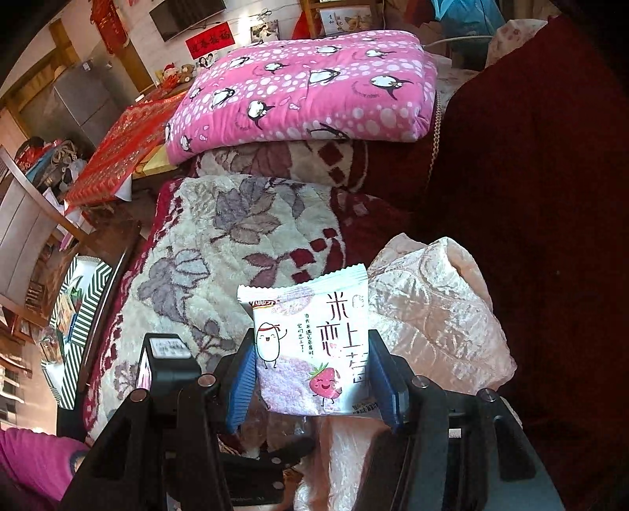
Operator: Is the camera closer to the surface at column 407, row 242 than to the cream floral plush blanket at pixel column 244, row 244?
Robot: Yes
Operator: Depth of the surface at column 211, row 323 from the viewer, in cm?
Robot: 27.6 cm
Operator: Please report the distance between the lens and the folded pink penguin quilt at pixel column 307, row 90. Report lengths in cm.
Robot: 27.5 cm
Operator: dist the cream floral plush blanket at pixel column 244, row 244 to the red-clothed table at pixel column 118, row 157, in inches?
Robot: 38.7 in
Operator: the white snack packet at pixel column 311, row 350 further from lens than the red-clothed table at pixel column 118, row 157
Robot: No
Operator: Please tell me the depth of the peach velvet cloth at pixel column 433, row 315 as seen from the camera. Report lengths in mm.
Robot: 115 mm
